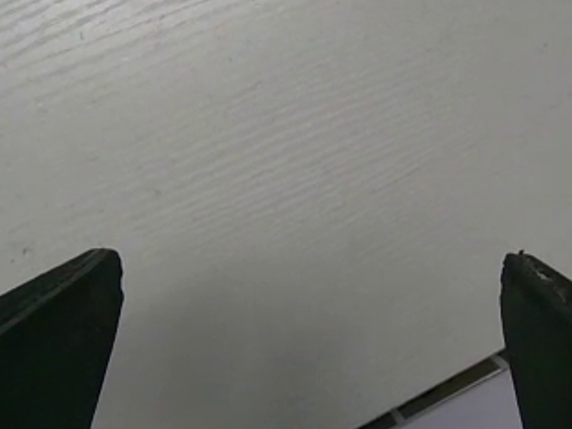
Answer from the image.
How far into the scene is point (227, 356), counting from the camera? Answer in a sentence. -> That's 30.8cm.
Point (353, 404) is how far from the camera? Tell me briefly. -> Estimated at 31.9cm.
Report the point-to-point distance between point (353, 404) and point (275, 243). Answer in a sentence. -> It's about 8.1cm.
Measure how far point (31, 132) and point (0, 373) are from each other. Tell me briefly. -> approx 19.9cm
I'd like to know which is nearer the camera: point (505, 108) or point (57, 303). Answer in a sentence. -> That would be point (57, 303).
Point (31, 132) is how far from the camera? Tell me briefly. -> Roughly 28.4cm.
